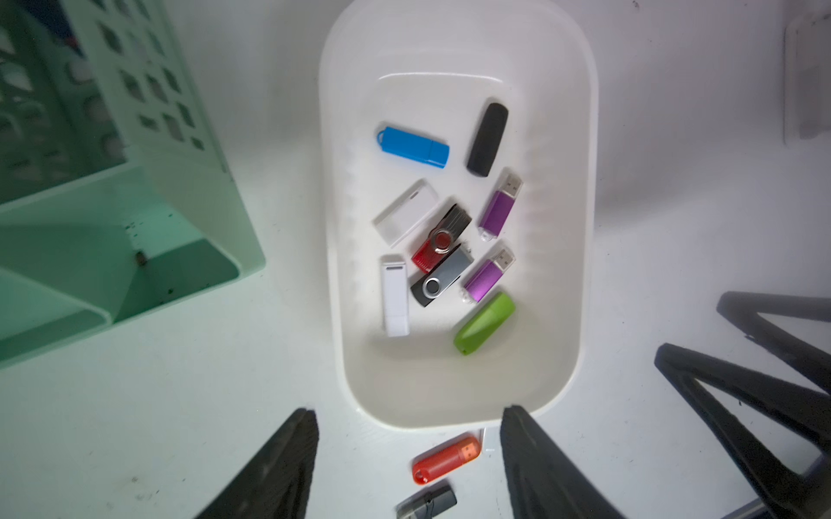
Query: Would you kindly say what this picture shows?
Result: The picture shows a white tray holding several colourful USB flash drives, with a couple more lying outside it near a black gripper.
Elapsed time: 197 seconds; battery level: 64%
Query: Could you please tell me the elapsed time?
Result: It is 197 seconds.
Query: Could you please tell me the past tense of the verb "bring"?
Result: The past tense of "bring" is "brought".
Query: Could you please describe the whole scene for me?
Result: A white tray of USB flash drives in various colours sits on a pale surface, seen from above. A mint-green plastic basket is on the left, and a black angular frame-like object is on the right. Two dark gripper fingers reach in from the bottom, with a red flash drive and a dark one between them.
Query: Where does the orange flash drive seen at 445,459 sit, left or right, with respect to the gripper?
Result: Should be right.
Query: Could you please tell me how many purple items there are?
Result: There are two purple items.
